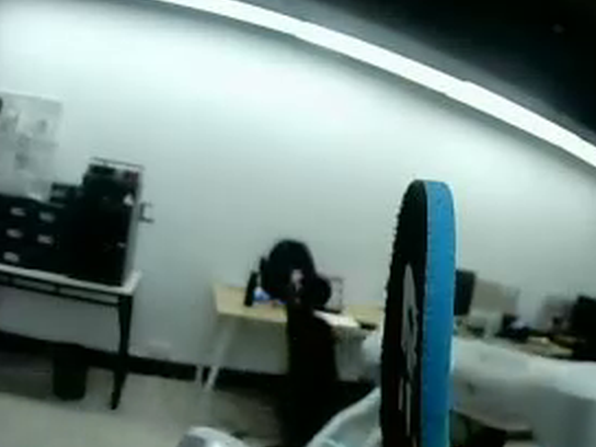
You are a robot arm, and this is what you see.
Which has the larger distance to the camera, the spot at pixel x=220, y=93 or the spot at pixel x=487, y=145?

the spot at pixel x=487, y=145

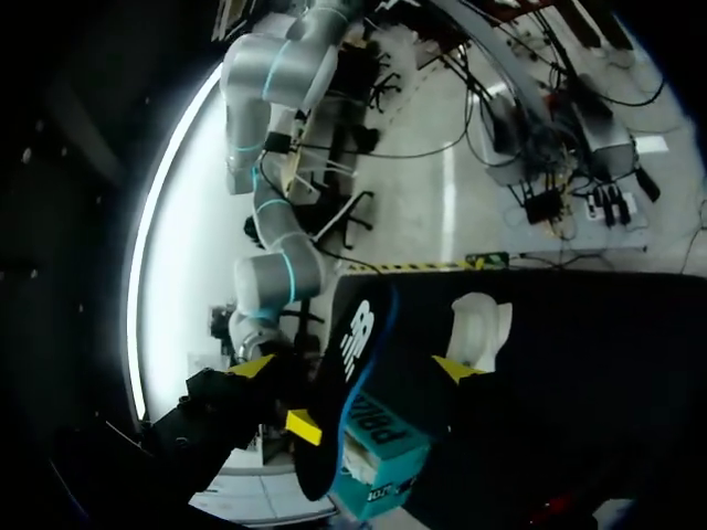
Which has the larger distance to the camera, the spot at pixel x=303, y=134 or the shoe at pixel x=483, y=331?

the spot at pixel x=303, y=134

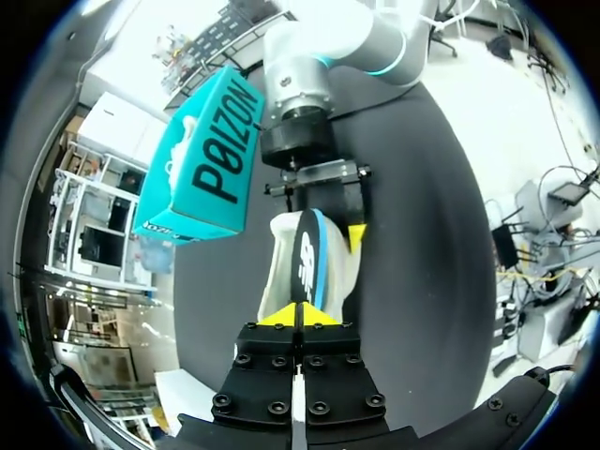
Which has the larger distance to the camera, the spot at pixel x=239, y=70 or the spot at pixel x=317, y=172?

the spot at pixel x=239, y=70

